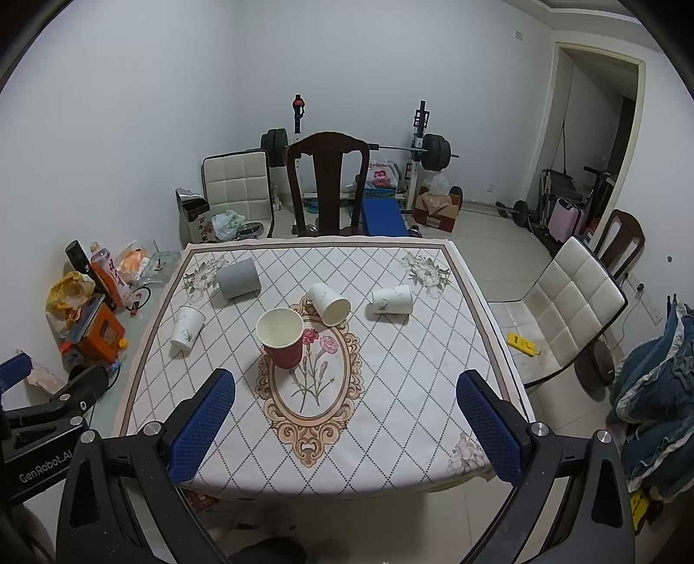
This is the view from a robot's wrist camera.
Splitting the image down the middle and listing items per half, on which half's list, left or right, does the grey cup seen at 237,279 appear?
Left
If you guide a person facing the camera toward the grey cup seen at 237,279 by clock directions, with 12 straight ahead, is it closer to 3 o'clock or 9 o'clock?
3 o'clock
